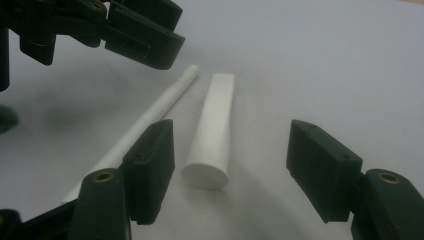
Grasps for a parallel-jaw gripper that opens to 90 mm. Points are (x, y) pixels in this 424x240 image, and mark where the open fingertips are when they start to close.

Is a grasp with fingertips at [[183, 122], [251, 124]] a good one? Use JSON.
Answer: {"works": true}

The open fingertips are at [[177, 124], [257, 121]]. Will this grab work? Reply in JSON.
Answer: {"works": true}

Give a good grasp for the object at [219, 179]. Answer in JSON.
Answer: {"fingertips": [[186, 125], [247, 130]]}

